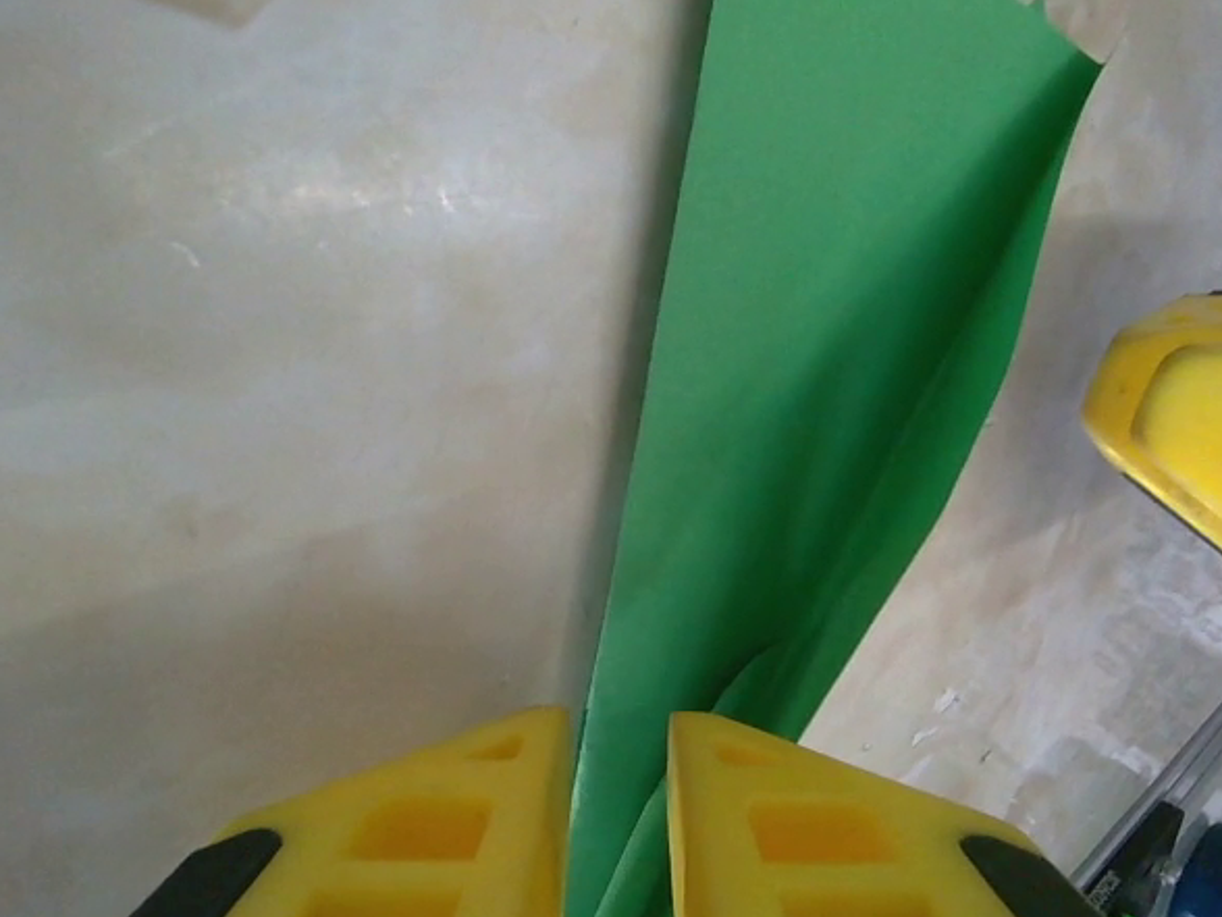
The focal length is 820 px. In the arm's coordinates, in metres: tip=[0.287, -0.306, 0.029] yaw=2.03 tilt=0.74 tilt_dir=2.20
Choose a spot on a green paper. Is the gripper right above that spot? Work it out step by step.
Green paper: pixel (888, 111)
Going straight down, the gripper lands at: (548, 695)
Offset right in the picture: about 0.054 m
Offset up in the picture: about 0.070 m
Picture right, in the arm's axes = (cos(yaw), sin(yaw)) = (cos(2.03), sin(2.03)) = (-0.443, 0.896)
Picture up, in the arm's axes = (-sin(yaw), cos(yaw)) = (-0.896, -0.443)
Move = offset right * picture right + offset up * picture up = 0.054 * (-0.443, 0.896) + 0.070 * (-0.896, -0.443) = (-0.087, 0.017) m
New position = tip + move = (0.287, -0.306) + (-0.087, 0.017) = (0.200, -0.289) m
Length of the move = sqrt((-0.087)^2 + 0.017^2) = 0.089 m
Lined up (within 0.02 m)? 0.089 >= 0.02, so no
